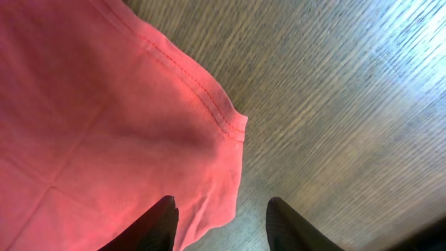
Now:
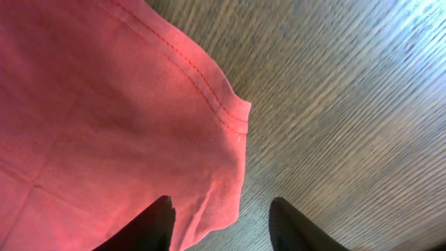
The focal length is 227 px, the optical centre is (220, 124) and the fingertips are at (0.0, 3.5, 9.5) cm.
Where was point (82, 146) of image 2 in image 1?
[100, 151]
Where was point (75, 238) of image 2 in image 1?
[83, 238]
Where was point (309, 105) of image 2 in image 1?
[293, 120]
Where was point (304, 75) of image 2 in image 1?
[290, 96]
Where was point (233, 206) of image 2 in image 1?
[230, 205]
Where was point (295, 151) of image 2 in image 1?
[283, 157]
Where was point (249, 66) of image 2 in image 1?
[246, 87]
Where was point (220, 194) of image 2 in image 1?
[219, 195]
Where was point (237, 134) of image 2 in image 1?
[236, 142]
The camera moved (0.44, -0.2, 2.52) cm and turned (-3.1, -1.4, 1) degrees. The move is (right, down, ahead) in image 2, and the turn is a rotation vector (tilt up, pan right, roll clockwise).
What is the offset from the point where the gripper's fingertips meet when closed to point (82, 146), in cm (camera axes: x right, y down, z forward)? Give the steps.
Same point in image 1: (100, 151)
Lens distortion: small
With the camera's turn undone = (100, 151) rotated by (3.1, 1.4, -1) degrees = (108, 140)
Parallax in x = 108 − 82 = 26 px
Pixels from centre = 108 − 220 = -112 px
Depth = (focal length × move right − pixels from centre × move ahead) / parallax = (227 × 0.44 − (-112) × 2.52) / 26 = (99.88 − (-282.24)) / 26 = 382.12 / 26 = 14.7 cm
Right of the camera ≈ -9.1 cm
Down from the camera ≈ 1.4 cm
From the fingertips = (right, down, depth) − fingertips = (-9.1, 1.4, 14.7) − (0.0, 3.5, 9.5) = (-9.1, -2.1, 5.2) cm
Would closing now pinch that exact spot? no
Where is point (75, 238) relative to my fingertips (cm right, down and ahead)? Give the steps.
Same point in image 1: (83, 238)
Lens distortion: small
With the camera's turn undone = (83, 238) rotated by (3.1, 1.4, -1) degrees = (96, 224)
Parallax in x = 96 − 75 = 21 px
Pixels from centre = 96 − 220 = -124 px
Depth = (focal length × move right − pixels from centre × move ahead) / parallax = (227 × 0.44 − (-124) × 2.52) / 21 = (99.88 − (-312.48)) / 21 = 412.36 / 21 = 19.6 cm
Right of the camera ≈ -12.7 cm
Down from the camera ≈ 9.9 cm
From the fingertips = (right, down, depth) − fingertips = (-12.7, 9.9, 19.6) − (0.0, 3.5, 9.5) = (-12.7, 6.4, 10.1) cm
Would closing now pinch that exact spot? no
